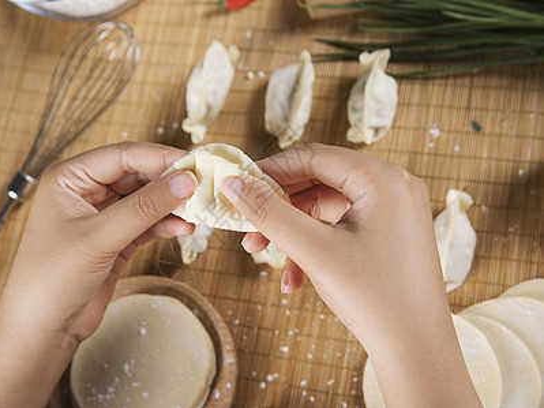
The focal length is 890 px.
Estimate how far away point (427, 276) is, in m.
0.51
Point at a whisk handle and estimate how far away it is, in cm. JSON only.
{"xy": [14, 197], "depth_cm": 71.3}
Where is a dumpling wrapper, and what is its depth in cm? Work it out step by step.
Location: (212, 183)
Edges: (217, 143), (218, 228)
Size in pixels = √((218 - 217)² + (228 - 143)²) = 85 px
Real size ≈ 5.1 cm
Depth = focal length · real size / size in pixels = 890 · 5.1 / 85 = 53.4 cm
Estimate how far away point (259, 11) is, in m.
0.74
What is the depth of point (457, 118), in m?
0.69
